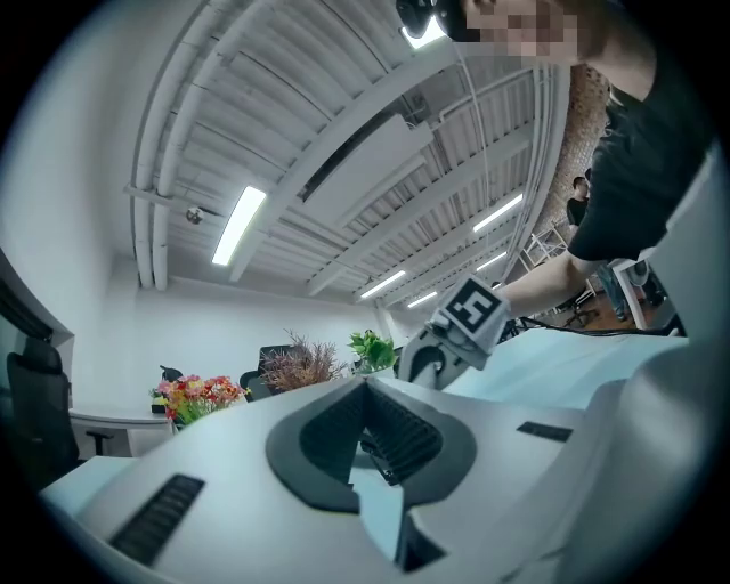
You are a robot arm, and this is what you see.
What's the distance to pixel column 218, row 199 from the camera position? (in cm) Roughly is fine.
175 cm
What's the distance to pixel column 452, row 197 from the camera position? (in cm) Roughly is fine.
319 cm
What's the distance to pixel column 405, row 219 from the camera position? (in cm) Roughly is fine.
305 cm
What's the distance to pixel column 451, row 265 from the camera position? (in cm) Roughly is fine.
532 cm
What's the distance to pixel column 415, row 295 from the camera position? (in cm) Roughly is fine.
626 cm
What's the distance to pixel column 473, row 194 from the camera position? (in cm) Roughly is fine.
323 cm
